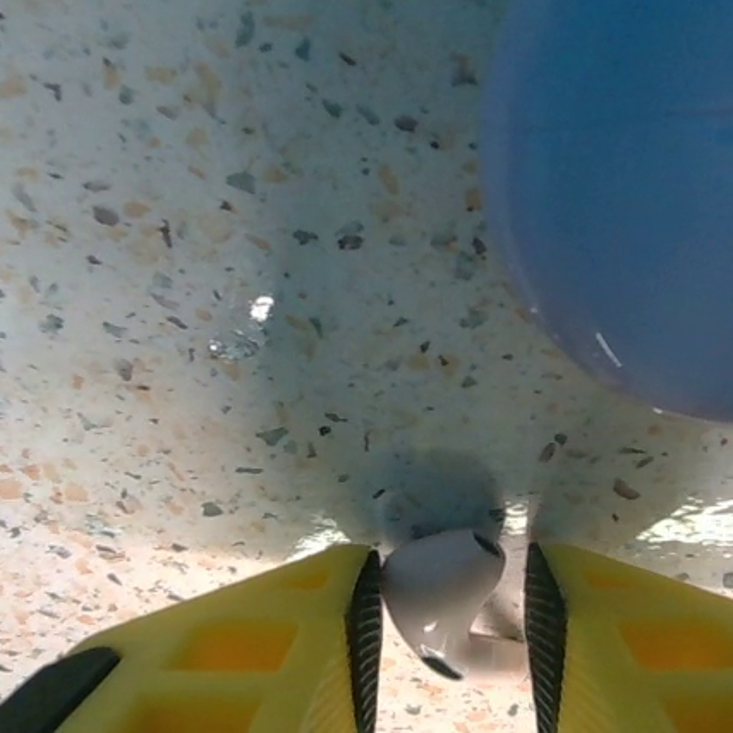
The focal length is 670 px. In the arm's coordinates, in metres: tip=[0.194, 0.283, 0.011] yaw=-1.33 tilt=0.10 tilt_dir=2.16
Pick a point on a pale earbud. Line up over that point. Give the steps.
Pale earbud: at (438, 579)
Where the gripper would land: (453, 577)
Error right in the image: about -0.001 m
Error up in the image: about 0.007 m
Image right, in the arm's axes = (cos(yaw), sin(yaw)) = (cos(-1.33), sin(-1.33)) = (0.238, -0.971)
Image up, in the arm's axes = (-sin(yaw), cos(yaw)) = (0.971, 0.238)
Move = error right * image right + error up * image up = -0.001 * (0.238, -0.971) + 0.007 * (0.971, 0.238) = (0.007, 0.003) m
Goal = tip + move = (0.194, 0.283) + (0.007, 0.003) = (0.201, 0.286) m
Length of the move = sqrt(0.007^2 + 0.003^2) = 0.008 m
Lined up already (within 0.02 m)? 0.008 < 0.02, so yes
